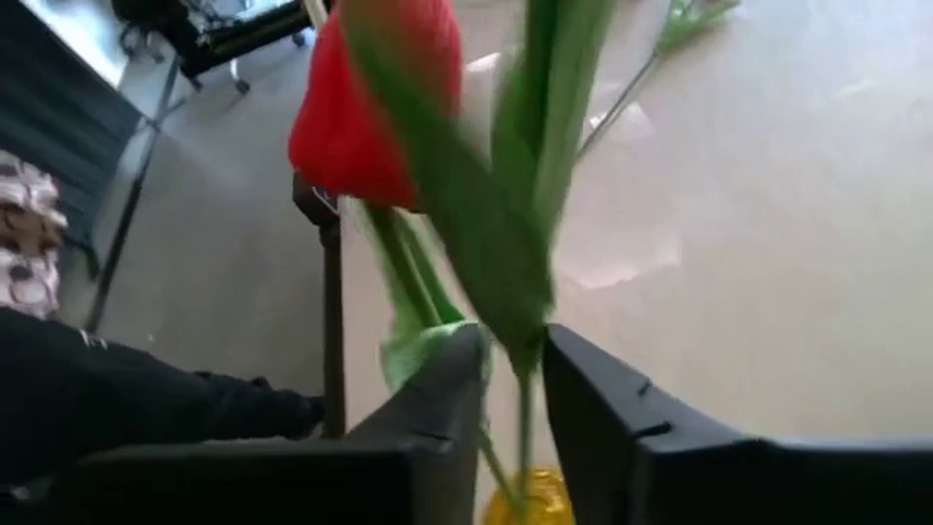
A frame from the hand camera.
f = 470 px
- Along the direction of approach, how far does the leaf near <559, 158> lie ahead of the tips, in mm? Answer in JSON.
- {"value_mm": 6}
